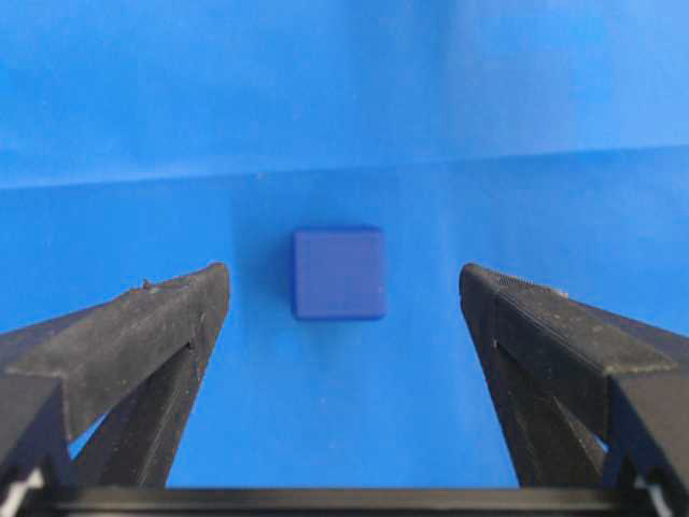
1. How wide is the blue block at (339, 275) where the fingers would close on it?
The blue block at (339, 275): about 3.9cm.
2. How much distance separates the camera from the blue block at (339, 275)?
That's 29.1cm.
